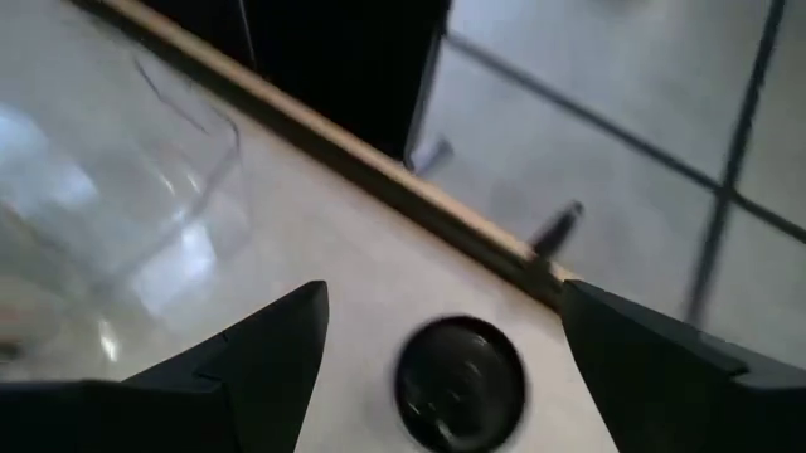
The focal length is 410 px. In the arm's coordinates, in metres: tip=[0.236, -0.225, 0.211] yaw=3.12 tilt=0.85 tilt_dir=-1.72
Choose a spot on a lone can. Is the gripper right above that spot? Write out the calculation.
Lone can: pixel (461, 381)
Spot straight below the gripper: (410, 348)
Gap right in the image ≈ 0.021 m
Gap up in the image ≈ -0.014 m
Image right, in the arm's axes = (cos(yaw), sin(yaw)) = (cos(3.12), sin(3.12)) = (-1.000, 0.022)
Image up, in the arm's axes = (-sin(yaw), cos(yaw)) = (-0.022, -1.000)
Move = gap right × image right + gap up × image up = 0.021 × (-1.000, 0.022) + (-0.014) × (-0.022, -1.000) = (-0.021, 0.014) m
Target = tip + move = (0.236, -0.225) + (-0.021, 0.014) = (0.215, -0.211) m
Length of the move = √((-0.021)² + 0.014²) = 0.025 m
Lined up (within 0.02 m)? 0.025 ≥ 0.02, so no
